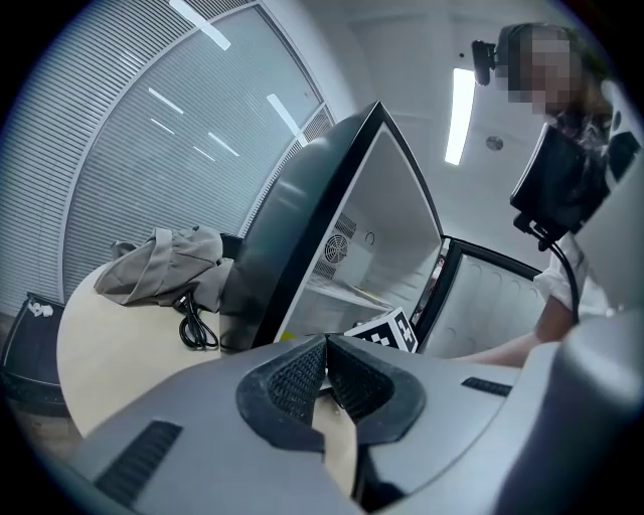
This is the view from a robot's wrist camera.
What's the z-distance of point (292, 176) from the camera? Use millimetres. Answer: 249 millimeters
Estimate depth: point (348, 316). Use millimetres. Answer: 501 millimeters
Tell me the distance from the viewpoint to point (293, 175). Use millimetres. Answer: 249 millimeters
Point (250, 322): less than 80 millimeters from camera? Yes or no? Answer: No
Verify: point (219, 144) has smaller depth from the camera than point (209, 303). Yes or no? Answer: No
how far is it point (250, 322) to point (219, 144)
Use millimetres. Answer: 1187 millimeters
Along the viewing direction, how far away is point (344, 375)? Use millimetres. Answer: 81 millimeters
